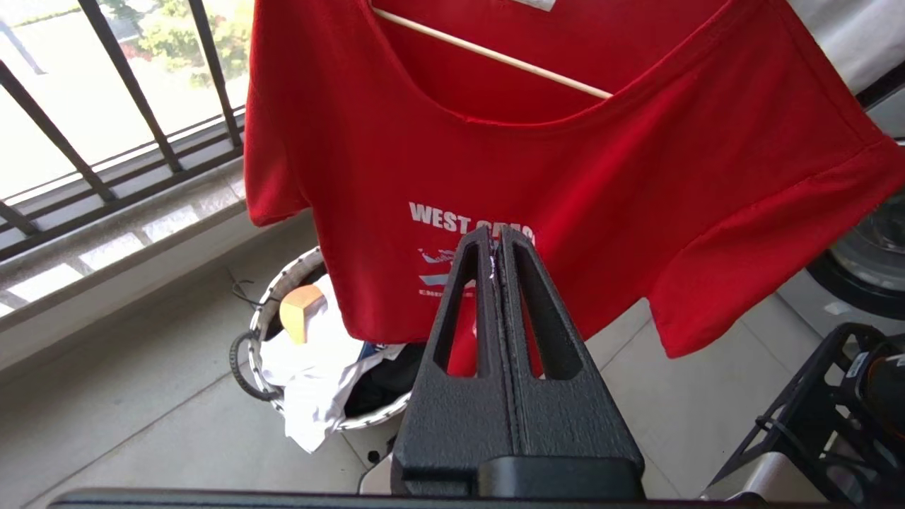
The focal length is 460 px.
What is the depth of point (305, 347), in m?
0.878
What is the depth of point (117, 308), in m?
1.052
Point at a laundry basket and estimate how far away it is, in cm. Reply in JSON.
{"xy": [306, 269], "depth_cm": 94.7}
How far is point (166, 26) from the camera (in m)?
0.739
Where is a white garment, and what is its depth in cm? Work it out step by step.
Pixel: (315, 368)
Endpoints: (280, 332), (350, 392)
Size in pixels = √((350 - 280)² + (392 - 332)²) = 92 px
Real size ≈ 18.4 cm
Depth = focal length × real size / size in pixels = 460 × 18.4 / 92 = 92.0 cm
